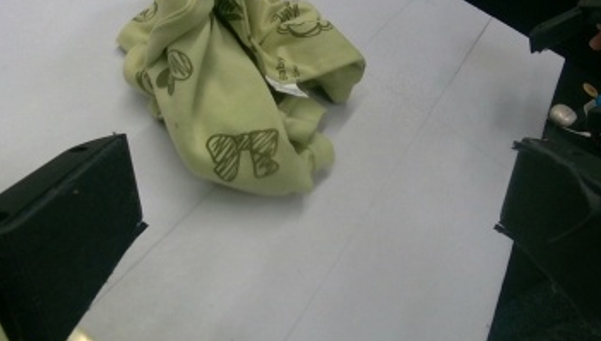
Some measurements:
Find a small white tag and give the pixel. Answer: (291,86)
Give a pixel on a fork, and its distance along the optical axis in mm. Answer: Not in the image
